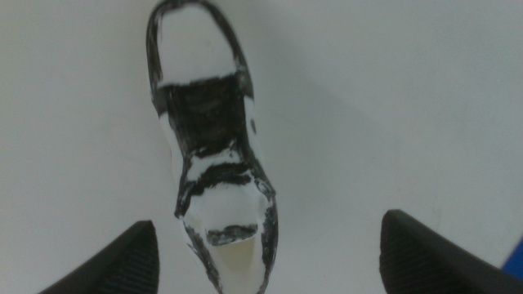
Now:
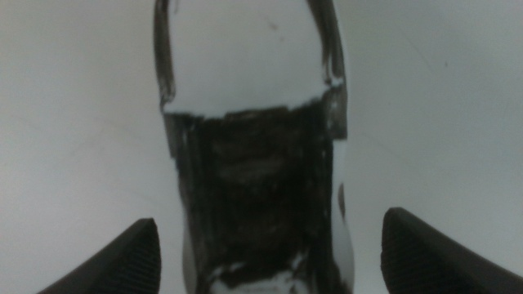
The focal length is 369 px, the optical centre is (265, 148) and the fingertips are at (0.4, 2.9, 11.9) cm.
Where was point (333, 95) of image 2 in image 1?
[240, 74]
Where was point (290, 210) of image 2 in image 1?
[225, 122]
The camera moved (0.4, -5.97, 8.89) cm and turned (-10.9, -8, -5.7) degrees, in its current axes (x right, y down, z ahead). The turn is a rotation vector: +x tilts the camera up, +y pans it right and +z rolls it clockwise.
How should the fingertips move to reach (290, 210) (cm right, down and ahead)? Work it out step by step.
Same point in image 1: (225, 122)
Lens distortion: small
With the camera's turn undone = (225, 122) rotated by (10.9, 8, 5.7) degrees = (283, 49)
Disparity in y = 49 − 210 = -161 px
Pixels from centre = 49 − 148 = -99 px
Depth = (focal length × move down − pixels from centre × move ahead) ÷ disparity = (369 × (-5.97) − (-99) × 8.89) ÷ (-161) = (-2202.93 − (-880.11)) ÷ (-161) = -1322.82 ÷ (-161) = 8.2 cm
Right of the camera = (x − centre x) × depth ÷ focal length = (290 − 265) × 8.2 ÷ 369 = 0.6 cm
Down from the camera = (y − centre y) × depth ÷ focal length = (210 − 148) × 8.2 ÷ 369 = 1.4 cm
From the fingertips = (right, down, depth) − fingertips = (0.6, 1.4, 8.2) − (0.4, 2.9, 11.9) = (0.2, -1.5, -3.7) cm
Would the fingertips close on that exact spot? no
